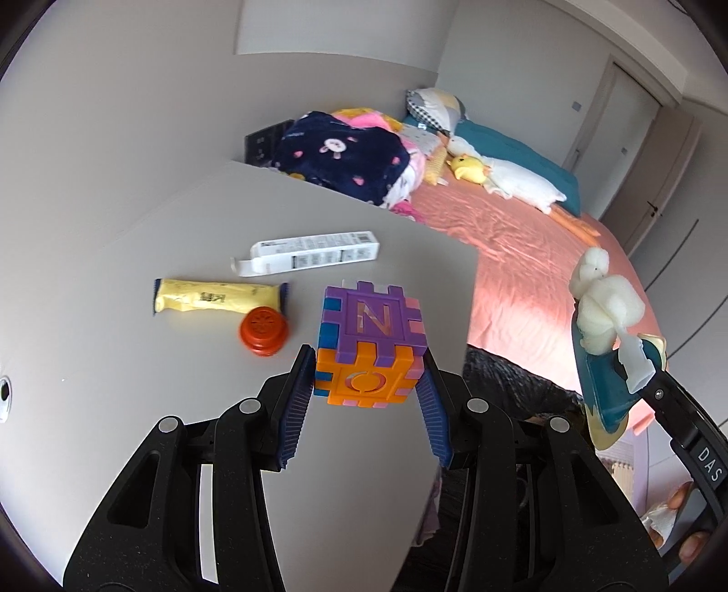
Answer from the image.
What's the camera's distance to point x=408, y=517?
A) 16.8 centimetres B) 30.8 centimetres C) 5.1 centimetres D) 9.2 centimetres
A)
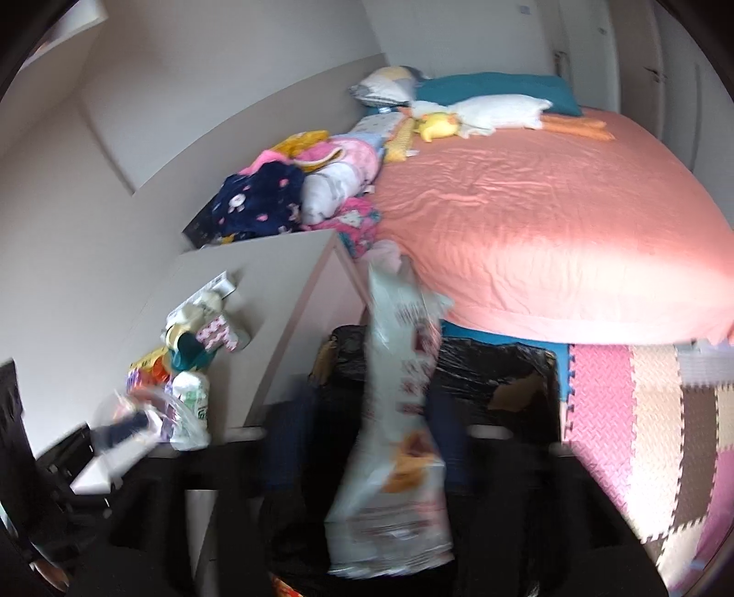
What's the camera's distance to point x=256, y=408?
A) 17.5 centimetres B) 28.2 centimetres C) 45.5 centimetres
B)
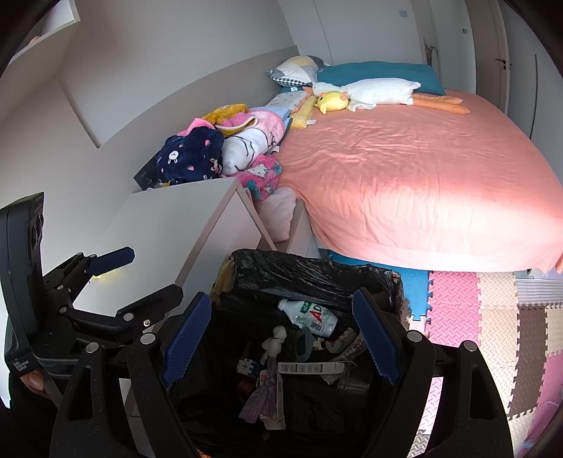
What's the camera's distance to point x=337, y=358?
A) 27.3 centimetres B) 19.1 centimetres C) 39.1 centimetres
C)
